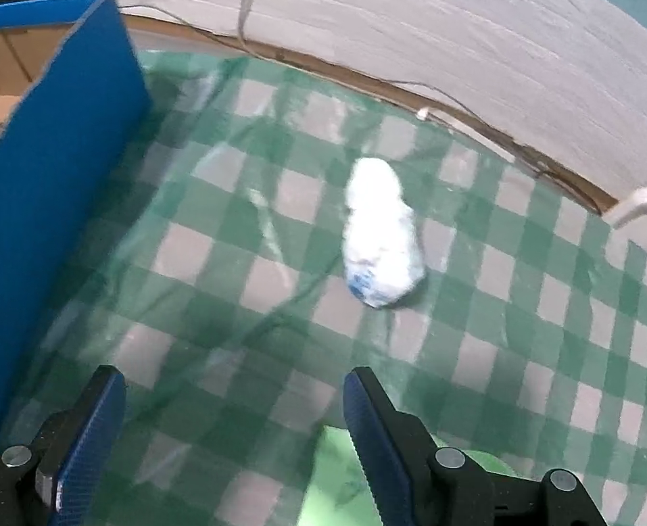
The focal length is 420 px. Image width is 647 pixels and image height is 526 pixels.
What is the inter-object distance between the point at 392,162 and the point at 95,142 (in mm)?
208

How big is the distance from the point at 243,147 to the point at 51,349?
7.35 inches

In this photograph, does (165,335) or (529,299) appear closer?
(165,335)

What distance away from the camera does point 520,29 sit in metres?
0.571

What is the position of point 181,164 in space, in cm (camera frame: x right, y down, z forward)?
(-9.4, -6.7, 26.4)

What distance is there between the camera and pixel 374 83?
2.641ft

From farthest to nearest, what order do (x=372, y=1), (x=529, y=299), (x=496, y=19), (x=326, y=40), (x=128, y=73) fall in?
(x=326, y=40) → (x=372, y=1) → (x=496, y=19) → (x=529, y=299) → (x=128, y=73)

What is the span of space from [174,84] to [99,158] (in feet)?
0.315

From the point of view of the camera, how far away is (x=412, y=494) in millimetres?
69

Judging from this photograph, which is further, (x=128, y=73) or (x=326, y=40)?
(x=326, y=40)

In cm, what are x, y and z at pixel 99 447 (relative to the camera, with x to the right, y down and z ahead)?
(-5.0, 4.3, 7.9)

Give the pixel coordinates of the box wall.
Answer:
(17, 280)

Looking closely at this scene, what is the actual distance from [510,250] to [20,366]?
0.348 meters

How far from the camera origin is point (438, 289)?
0.282 m

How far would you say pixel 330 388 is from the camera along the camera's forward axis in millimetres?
248

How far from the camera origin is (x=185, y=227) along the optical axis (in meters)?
0.253

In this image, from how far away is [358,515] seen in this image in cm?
21.5

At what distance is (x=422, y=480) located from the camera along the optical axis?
7.3cm
